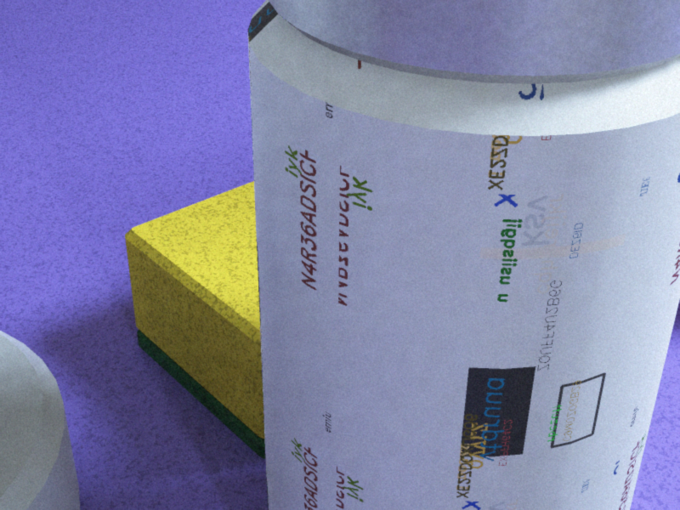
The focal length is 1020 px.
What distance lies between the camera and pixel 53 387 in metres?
0.234

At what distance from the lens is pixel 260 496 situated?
0.816 feet

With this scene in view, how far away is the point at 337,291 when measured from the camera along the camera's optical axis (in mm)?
155

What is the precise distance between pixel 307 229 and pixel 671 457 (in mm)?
151

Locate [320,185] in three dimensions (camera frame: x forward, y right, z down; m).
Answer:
(0.147, -0.003, -0.010)

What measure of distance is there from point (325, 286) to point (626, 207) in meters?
0.046

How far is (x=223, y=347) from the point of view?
9.95 inches

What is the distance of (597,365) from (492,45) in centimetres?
5.6

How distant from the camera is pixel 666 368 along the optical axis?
0.956 ft

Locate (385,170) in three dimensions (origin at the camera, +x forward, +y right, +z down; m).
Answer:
(0.139, 0.006, -0.012)

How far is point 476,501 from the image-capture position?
16.8cm

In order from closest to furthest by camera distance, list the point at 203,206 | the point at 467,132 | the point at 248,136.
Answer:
1. the point at 467,132
2. the point at 203,206
3. the point at 248,136

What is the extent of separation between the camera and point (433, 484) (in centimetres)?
16.7

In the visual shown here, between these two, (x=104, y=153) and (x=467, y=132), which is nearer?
(x=467, y=132)

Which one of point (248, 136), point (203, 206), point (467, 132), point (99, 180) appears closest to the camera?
point (467, 132)

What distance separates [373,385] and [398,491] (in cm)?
2.2

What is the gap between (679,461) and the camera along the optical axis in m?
0.260

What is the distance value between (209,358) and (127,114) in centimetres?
19.6

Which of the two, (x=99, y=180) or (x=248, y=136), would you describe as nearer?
(x=99, y=180)

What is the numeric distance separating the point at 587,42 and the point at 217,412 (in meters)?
0.169

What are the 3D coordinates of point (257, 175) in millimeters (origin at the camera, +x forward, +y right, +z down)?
(166, -13, -13)

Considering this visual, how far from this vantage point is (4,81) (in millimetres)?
456

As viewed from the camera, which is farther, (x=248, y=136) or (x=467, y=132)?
(x=248, y=136)
